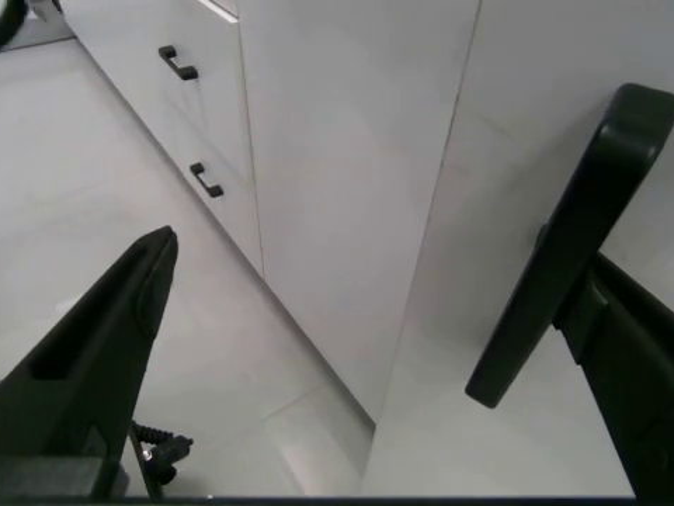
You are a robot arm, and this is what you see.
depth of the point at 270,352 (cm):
80
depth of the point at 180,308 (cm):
87
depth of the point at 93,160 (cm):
116
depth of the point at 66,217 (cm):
103
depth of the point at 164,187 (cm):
110
